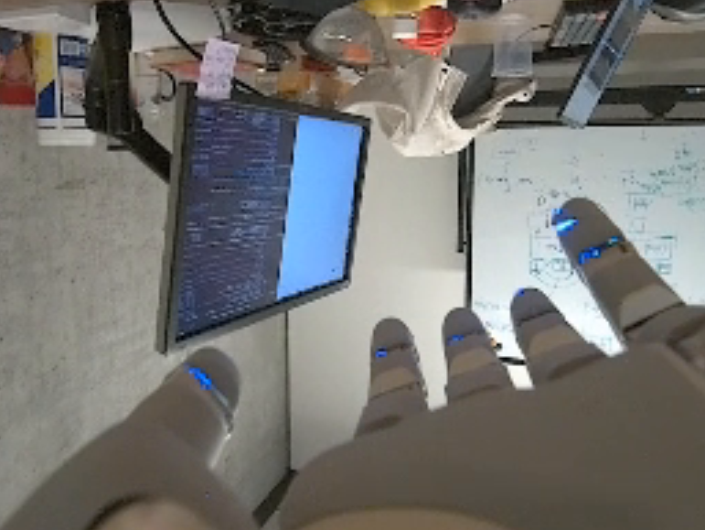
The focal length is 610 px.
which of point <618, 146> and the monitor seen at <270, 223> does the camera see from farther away point <618, 146>
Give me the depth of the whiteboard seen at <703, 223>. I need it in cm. ~193.9cm
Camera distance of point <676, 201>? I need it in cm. ~195.6cm
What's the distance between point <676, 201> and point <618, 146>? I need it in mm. ~240mm
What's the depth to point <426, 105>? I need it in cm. ~157.9cm
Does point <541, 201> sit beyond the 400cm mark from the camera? no
